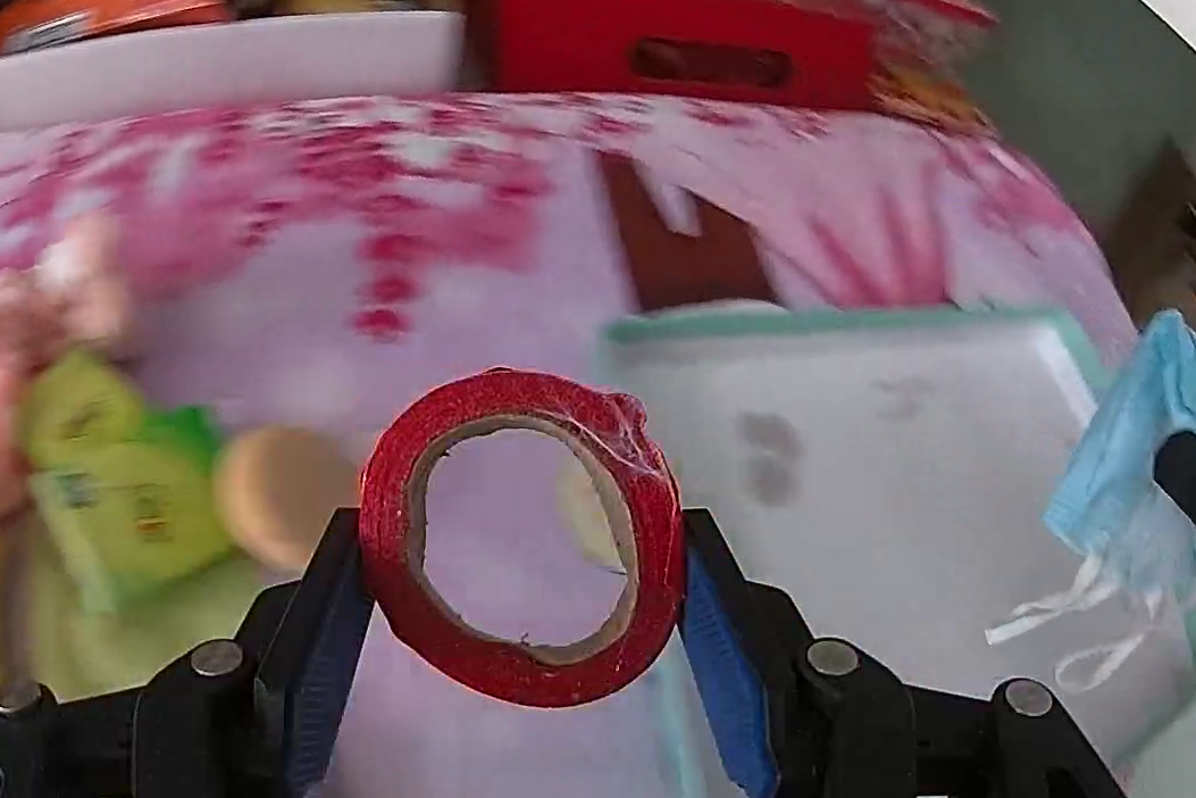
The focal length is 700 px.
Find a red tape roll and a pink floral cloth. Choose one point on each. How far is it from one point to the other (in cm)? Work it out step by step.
Red tape roll: at (604, 430), depth ≈ 11.3 cm
Pink floral cloth: at (326, 260), depth ≈ 30.3 cm
Difference in the image plane ≈ 11.2 cm
Depth difference = 30.3 - 11.3 = 19.0 cm
Straight-line distance = sqrt(difference in the image plane^2 + depth difference^2) = sqrt(11.2^2 + 19.0^2) = 22.1 cm
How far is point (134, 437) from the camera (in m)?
0.195
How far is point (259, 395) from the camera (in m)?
0.259
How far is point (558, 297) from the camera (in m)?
0.310
